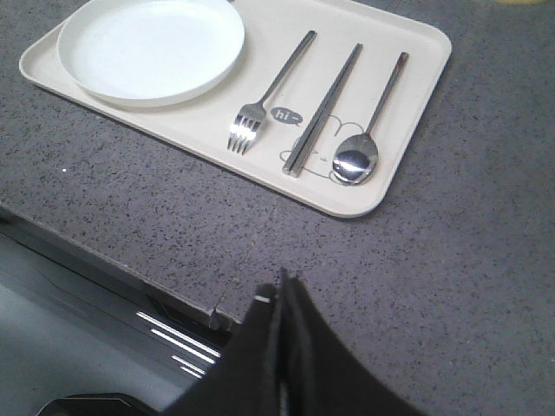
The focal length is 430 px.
Could you work out the distance between point (511,131) and point (42,150)?
a. 10 in
b. 17 in
c. 6 in
d. 28 in
b
Compare the depth of point (348,289) and point (42,150); which is closer to the camera?
a. point (42,150)
b. point (348,289)
b
how far apart point (211,148) and point (543,168)
a. 11 in
b. 21 in
a
Which is nearer to us in this shot, point (322,400) or point (511,131)?
a. point (511,131)
b. point (322,400)
b
